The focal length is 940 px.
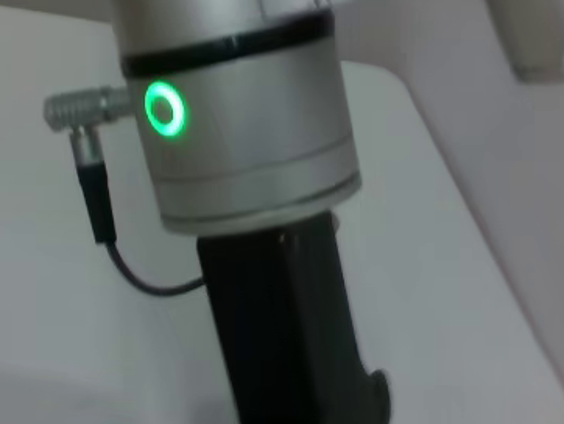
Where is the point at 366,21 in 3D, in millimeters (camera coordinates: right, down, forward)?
(78, -176, 881)

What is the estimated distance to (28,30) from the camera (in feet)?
2.409

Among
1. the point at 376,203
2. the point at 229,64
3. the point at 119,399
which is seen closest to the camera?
the point at 229,64

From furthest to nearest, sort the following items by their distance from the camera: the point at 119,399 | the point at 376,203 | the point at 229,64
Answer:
the point at 376,203
the point at 119,399
the point at 229,64

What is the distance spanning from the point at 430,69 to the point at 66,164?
317 mm

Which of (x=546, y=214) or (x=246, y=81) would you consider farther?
(x=546, y=214)

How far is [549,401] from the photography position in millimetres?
612

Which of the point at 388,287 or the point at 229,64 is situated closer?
the point at 229,64

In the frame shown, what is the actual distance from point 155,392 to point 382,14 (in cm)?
46.6

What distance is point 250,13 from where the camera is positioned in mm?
273

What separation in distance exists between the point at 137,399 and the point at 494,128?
34.4cm

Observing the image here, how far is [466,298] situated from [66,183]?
28.5 cm

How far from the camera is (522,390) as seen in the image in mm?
612

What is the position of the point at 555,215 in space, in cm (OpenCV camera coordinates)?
(18.2, 0.3, 63.8)

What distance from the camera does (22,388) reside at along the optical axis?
19.34 inches

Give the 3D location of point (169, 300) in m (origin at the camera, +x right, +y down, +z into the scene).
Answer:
(-0.069, 0.054, 0.572)

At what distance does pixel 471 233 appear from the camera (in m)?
0.711

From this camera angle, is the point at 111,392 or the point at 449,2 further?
the point at 449,2

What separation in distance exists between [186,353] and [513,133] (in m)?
0.292

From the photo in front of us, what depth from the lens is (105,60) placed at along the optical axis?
73.7 cm

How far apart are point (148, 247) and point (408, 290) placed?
0.594 feet

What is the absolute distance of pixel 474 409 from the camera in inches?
23.07

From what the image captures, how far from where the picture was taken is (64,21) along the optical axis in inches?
29.93
